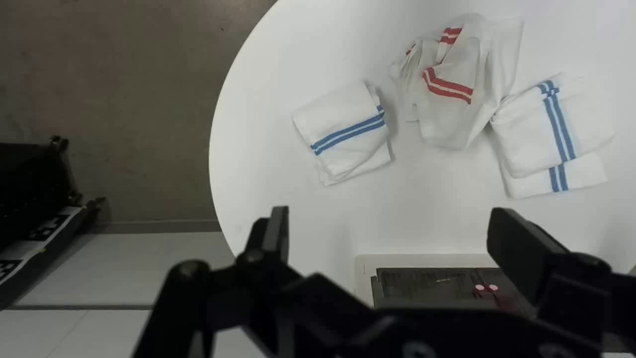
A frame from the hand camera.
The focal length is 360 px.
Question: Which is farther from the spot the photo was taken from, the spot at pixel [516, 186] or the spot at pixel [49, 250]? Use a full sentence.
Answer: When the spot at pixel [516, 186] and the spot at pixel [49, 250] are compared by camera distance, the farther is the spot at pixel [49, 250].

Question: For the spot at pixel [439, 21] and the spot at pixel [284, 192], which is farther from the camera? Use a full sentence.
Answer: Of the spot at pixel [439, 21] and the spot at pixel [284, 192], the one sitting further away is the spot at pixel [284, 192].

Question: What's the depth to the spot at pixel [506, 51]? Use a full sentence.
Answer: The spot at pixel [506, 51] lies at roughly 60.9 cm from the camera.

